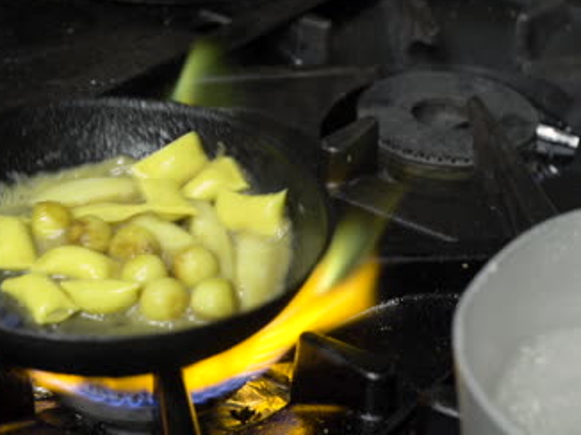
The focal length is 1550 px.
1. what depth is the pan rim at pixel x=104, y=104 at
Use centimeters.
88.6cm, roughly.
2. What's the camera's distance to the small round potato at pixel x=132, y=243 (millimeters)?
Maybe 803mm.
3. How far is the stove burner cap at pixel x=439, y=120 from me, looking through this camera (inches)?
The camera is 40.2in from the stove burner cap at pixel x=439, y=120.
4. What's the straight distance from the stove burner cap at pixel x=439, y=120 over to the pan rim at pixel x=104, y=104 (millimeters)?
256mm or so.
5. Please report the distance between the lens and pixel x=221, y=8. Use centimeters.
113.1cm.
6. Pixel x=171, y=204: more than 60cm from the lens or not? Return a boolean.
True
